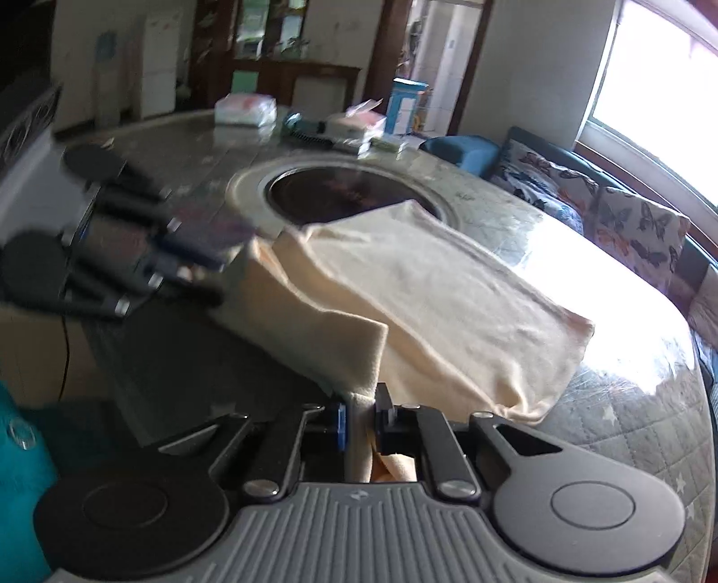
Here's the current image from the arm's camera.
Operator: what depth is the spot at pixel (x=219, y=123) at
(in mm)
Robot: 642 mm.
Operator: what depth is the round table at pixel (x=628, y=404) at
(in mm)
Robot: 245 mm.
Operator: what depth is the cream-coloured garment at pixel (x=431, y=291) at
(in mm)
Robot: 298 mm.
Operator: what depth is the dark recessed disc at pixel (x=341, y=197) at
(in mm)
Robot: 430 mm.
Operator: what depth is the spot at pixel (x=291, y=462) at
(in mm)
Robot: 66 mm.
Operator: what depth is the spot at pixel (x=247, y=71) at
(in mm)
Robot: 2038 mm.
